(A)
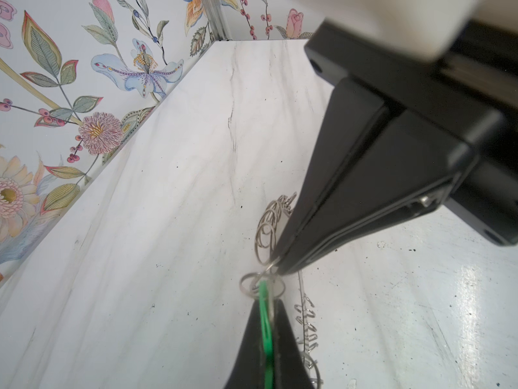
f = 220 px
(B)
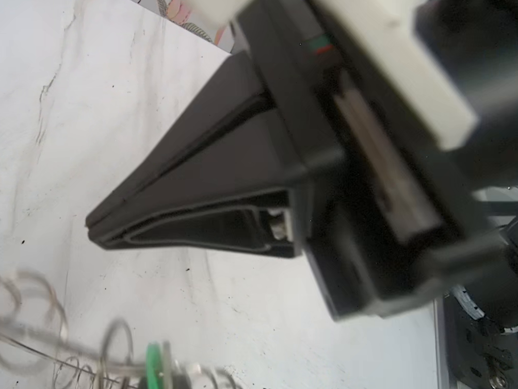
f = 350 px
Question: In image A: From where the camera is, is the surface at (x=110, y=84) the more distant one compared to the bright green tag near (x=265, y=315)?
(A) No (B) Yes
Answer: B

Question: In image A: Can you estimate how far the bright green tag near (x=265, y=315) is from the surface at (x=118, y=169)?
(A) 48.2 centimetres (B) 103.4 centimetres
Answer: A

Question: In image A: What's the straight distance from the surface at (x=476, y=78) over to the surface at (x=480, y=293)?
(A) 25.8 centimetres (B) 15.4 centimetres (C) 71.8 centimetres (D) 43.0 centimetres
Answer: A

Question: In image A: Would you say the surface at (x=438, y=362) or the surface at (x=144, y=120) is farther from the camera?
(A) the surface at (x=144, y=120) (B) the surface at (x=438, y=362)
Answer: A

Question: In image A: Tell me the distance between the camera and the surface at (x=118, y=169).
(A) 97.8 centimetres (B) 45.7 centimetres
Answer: B

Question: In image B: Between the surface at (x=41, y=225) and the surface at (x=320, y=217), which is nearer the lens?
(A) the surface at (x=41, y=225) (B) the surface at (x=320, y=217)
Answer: B

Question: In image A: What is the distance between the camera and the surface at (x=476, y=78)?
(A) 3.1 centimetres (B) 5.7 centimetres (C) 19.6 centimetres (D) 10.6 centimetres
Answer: B

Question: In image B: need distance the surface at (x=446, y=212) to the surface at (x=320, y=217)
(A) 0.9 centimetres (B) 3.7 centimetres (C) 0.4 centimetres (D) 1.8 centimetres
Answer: B

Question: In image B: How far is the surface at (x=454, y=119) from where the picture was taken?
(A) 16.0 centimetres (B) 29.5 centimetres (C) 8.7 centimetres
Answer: C

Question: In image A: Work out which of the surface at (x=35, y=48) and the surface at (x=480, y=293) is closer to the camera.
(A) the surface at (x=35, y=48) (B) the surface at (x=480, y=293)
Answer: B

